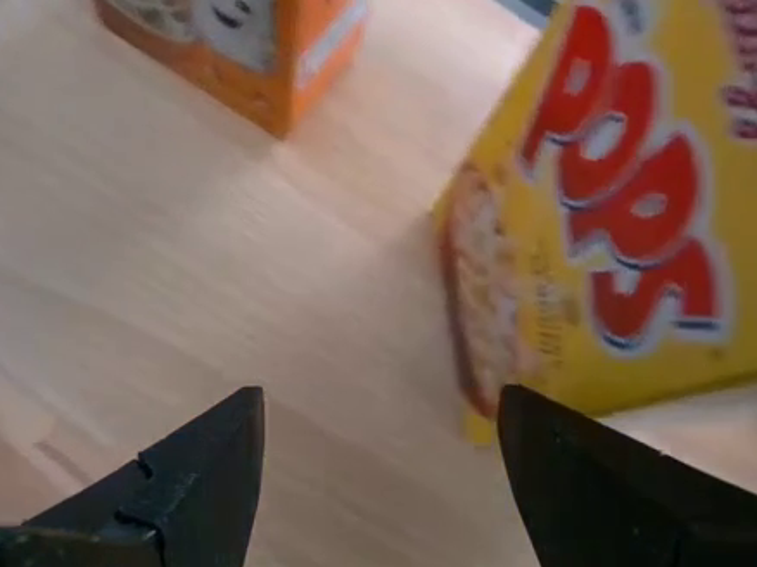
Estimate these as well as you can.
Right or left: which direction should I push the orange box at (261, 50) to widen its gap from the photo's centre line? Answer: left
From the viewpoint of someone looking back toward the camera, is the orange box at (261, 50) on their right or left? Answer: right
